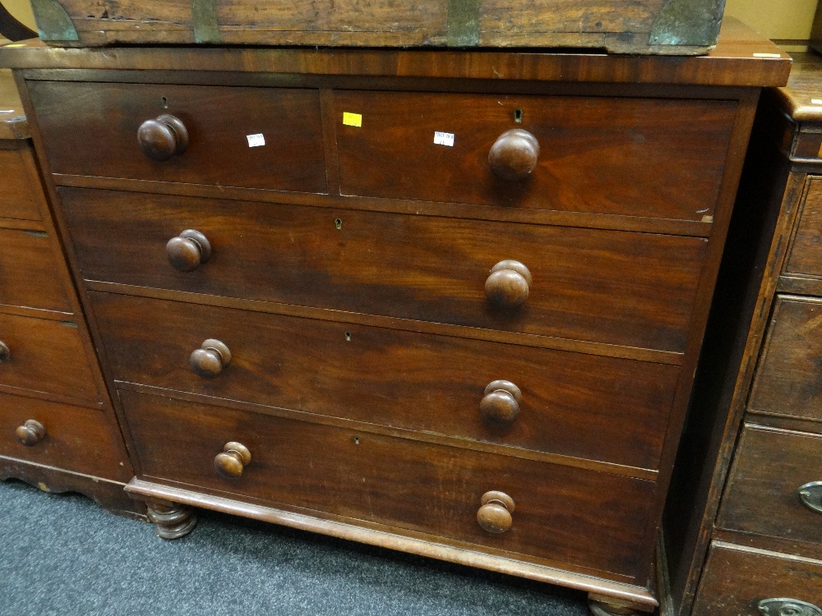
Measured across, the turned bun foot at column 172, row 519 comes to nine centimetres.
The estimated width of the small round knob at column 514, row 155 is six centimetres.
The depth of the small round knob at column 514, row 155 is ninety-nine centimetres.
